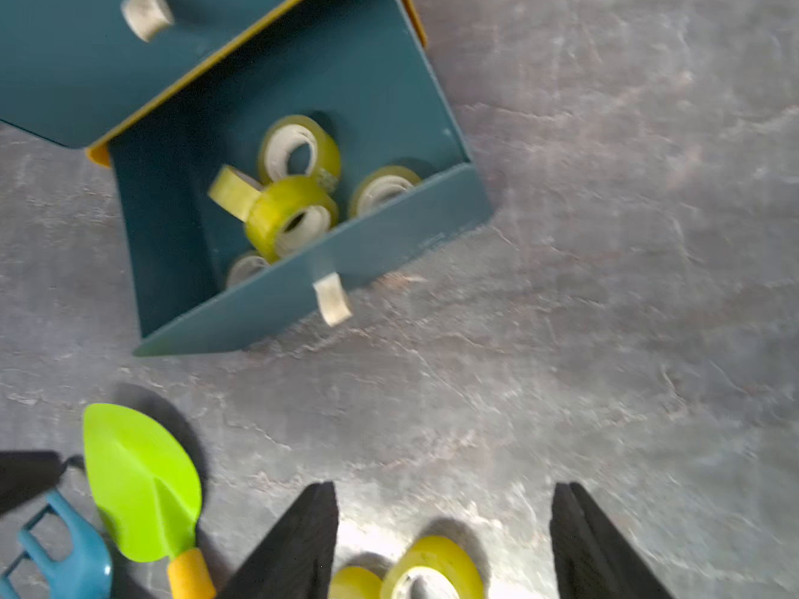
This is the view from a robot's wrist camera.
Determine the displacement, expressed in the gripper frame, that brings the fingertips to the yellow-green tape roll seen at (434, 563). Left: 0.003 meters, down: 0.102 meters, forward: 0.048 meters
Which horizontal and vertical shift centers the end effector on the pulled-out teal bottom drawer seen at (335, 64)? Left: 0.071 meters, up: 0.088 meters
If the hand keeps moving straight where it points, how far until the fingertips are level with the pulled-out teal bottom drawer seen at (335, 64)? 0.235 meters
